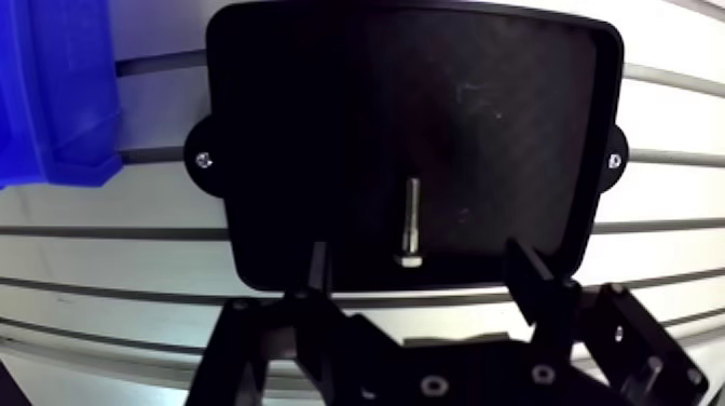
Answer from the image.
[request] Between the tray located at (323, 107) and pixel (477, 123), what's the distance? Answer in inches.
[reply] 3.0 inches
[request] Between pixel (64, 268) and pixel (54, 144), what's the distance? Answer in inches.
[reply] 6.0 inches
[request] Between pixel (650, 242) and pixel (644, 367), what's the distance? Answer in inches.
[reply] 7.7 inches
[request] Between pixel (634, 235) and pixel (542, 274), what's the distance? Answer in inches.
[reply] 6.1 inches
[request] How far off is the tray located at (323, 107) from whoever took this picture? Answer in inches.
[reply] 7.4 inches
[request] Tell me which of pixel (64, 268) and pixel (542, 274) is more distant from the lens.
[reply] pixel (64, 268)
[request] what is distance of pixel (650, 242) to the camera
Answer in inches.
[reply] 9.2 inches
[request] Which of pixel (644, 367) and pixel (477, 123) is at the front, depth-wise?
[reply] pixel (644, 367)
